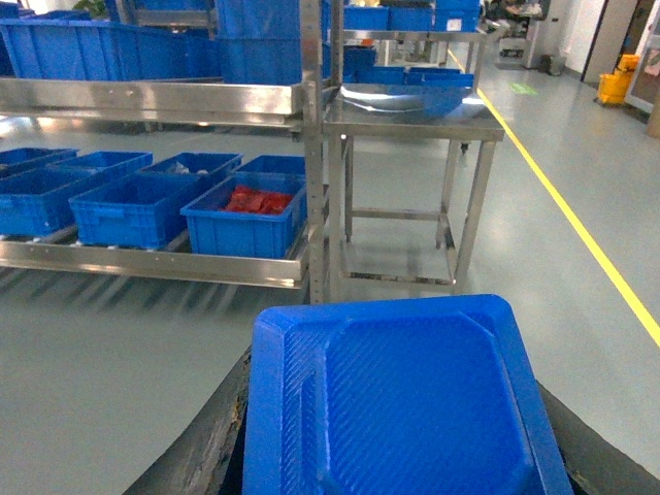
From where this photo was taken, how far away is pixel (428,375)?
0.07 metres

What distance separates pixel (129,74) from the camera?
1.22 metres

camera to pixel (39,160) distance pls
2.01 metres

Give an estimate of the distance between pixel (222,239) and pixel (48,200).
0.70 metres

How much further from the lens than pixel (321,137) is pixel (443,211)?
0.78 metres

What distance is there between pixel (129,74) and pixel (39,160)?
1.16 metres

